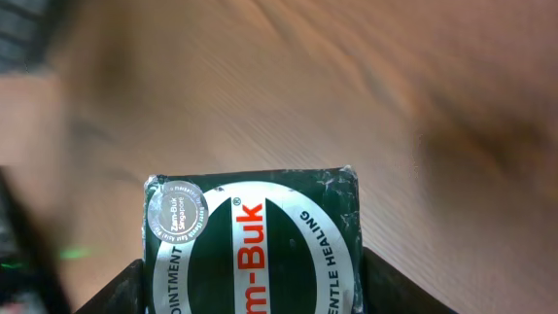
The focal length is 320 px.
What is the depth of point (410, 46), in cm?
20.4
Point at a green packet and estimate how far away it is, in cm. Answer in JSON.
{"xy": [252, 232], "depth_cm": 8.6}
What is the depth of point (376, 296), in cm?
7.9
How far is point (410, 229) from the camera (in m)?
0.195
